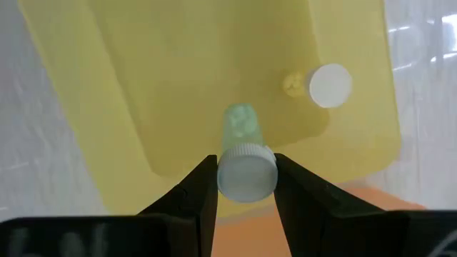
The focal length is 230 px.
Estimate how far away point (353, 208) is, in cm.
6.1
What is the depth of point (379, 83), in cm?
20.7
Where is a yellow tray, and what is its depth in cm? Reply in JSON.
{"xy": [153, 61], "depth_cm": 19.0}
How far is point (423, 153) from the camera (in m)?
0.23
